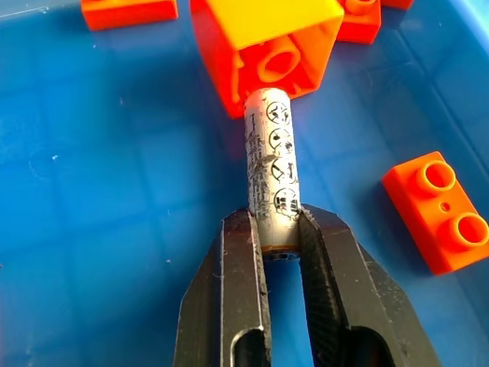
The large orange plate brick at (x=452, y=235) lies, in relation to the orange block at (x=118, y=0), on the right side of it in the image.
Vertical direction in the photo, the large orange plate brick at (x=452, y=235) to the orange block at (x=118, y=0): up.
